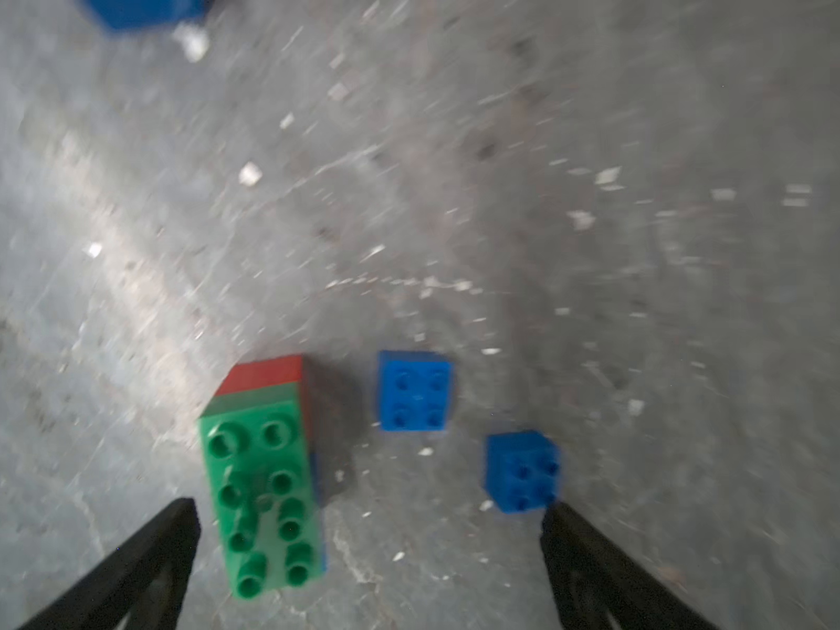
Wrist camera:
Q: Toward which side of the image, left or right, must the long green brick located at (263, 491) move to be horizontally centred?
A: right
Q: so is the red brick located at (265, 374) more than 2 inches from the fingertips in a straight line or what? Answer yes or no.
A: yes
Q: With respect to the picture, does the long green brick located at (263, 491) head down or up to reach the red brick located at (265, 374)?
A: up
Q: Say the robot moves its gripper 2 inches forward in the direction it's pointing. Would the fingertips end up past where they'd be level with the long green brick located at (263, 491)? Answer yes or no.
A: yes
